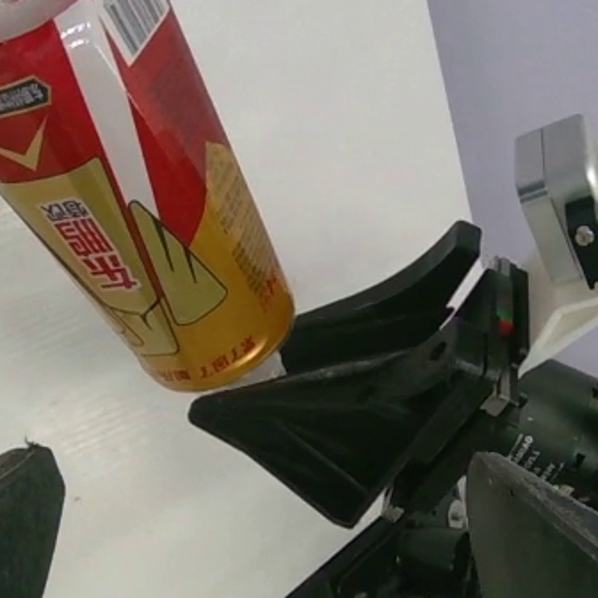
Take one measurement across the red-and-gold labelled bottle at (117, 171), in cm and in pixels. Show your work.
True size ~ 6.7 cm
Opposite edges: (39, 239), (207, 96)
Size in pixels = sqrt((207 - 39)**2 + (239 - 96)**2) = 221 px
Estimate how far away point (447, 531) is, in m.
0.631
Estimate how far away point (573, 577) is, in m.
0.091
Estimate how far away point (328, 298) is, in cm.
61.6
